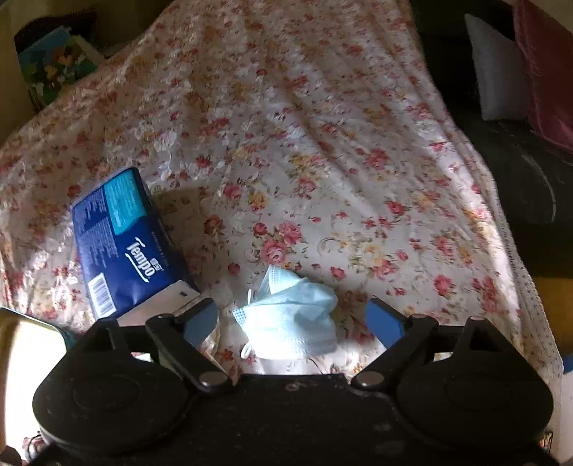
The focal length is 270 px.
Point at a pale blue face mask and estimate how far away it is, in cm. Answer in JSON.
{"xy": [287, 322], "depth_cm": 18.7}
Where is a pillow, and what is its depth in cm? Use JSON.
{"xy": [498, 104], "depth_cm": 57.1}
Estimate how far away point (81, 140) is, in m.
0.33
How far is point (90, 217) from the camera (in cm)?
21.7
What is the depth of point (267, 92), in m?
0.44
